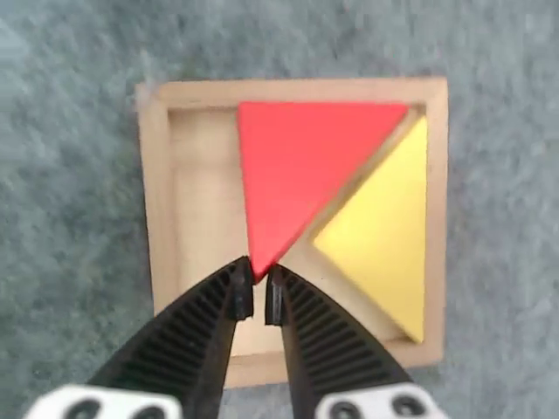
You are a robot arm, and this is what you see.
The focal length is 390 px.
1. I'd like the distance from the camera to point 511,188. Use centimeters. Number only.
18.3
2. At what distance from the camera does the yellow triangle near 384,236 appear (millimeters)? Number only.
164
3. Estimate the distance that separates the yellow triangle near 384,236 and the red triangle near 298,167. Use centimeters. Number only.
5.1
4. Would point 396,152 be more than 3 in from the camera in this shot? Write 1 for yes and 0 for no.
1
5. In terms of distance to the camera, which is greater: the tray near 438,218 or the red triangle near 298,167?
tray
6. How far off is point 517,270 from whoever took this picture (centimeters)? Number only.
19.0
